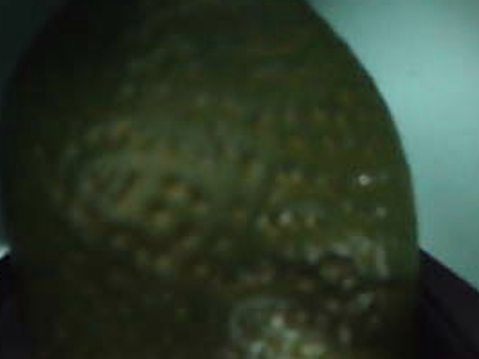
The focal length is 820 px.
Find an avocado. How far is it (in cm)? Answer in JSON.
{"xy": [209, 215], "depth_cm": 8.3}
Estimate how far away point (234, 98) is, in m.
0.086
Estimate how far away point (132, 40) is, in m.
0.089
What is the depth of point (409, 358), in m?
0.102
